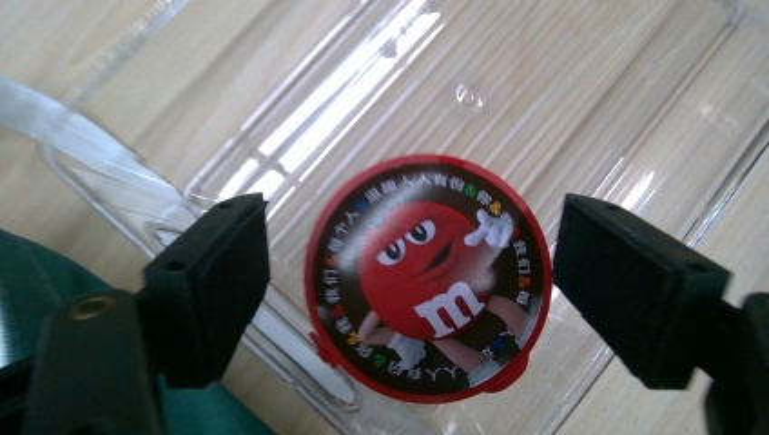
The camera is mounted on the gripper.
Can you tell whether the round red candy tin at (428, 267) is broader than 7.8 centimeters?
no

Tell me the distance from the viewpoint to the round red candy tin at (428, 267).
8.6 centimeters

